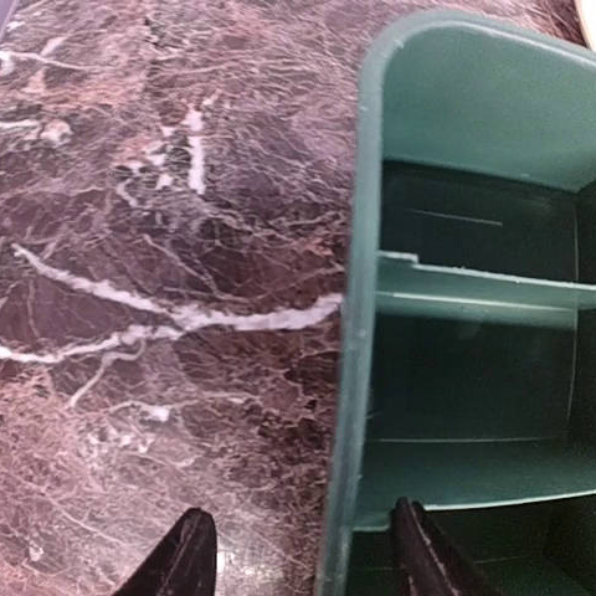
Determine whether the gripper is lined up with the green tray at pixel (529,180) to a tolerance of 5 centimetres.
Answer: No.
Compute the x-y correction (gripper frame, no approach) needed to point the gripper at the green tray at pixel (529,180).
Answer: 10.0 centimetres right, 6.6 centimetres up.
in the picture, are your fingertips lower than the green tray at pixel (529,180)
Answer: Yes.
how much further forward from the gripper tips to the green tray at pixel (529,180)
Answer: Around 10.6 centimetres.
